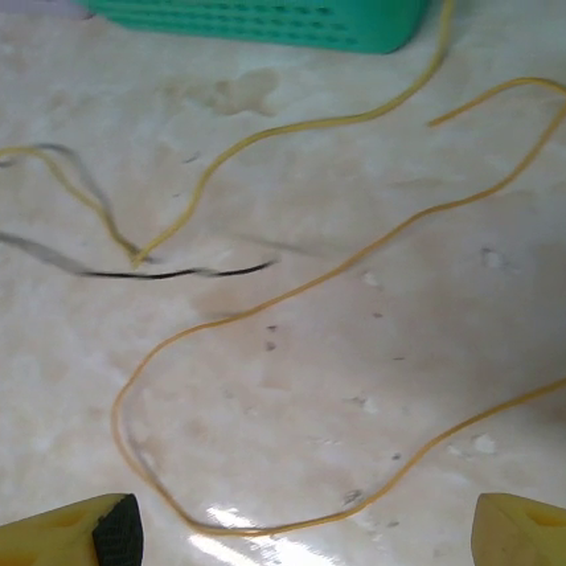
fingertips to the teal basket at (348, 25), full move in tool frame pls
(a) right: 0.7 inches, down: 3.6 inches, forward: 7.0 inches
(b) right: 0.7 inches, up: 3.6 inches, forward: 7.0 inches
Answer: b
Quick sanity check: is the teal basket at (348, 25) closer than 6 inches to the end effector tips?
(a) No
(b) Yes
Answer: a
